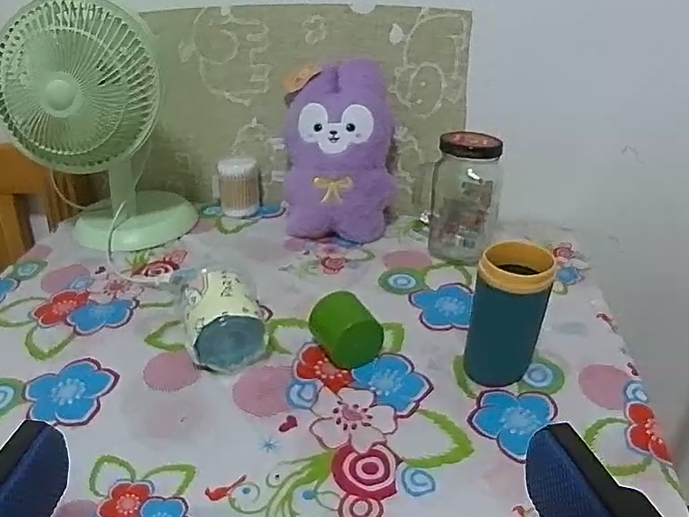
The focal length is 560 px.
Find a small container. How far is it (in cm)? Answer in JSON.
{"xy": [468, 171], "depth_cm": 58.2}
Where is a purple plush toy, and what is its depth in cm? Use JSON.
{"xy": [337, 125], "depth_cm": 65.2}
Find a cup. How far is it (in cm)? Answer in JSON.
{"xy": [514, 273], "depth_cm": 38.5}
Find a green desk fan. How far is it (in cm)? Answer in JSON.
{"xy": [74, 84], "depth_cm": 54.5}
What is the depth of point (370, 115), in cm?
65.2
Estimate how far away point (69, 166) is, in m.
0.62
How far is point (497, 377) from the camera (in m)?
0.43
